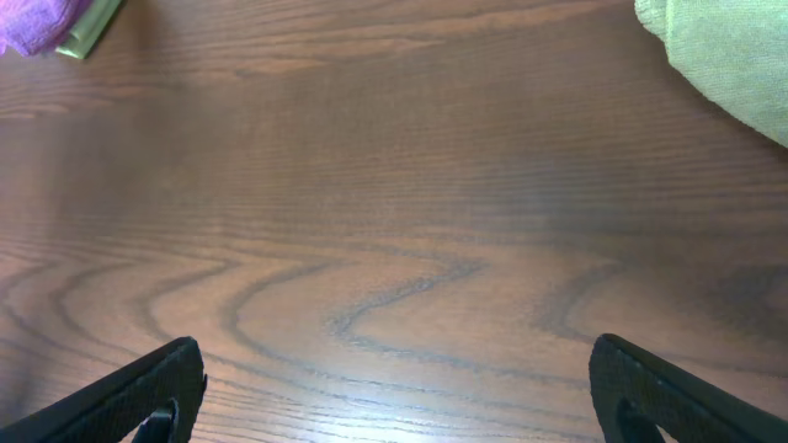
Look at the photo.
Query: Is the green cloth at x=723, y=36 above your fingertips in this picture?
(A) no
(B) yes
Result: B
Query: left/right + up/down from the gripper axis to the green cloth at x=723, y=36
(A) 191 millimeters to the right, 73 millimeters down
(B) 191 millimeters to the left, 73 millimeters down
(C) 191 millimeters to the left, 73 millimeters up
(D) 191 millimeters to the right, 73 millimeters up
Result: D
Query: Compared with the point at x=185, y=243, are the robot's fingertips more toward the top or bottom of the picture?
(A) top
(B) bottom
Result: B
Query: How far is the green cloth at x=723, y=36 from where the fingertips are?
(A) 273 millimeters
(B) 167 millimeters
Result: A
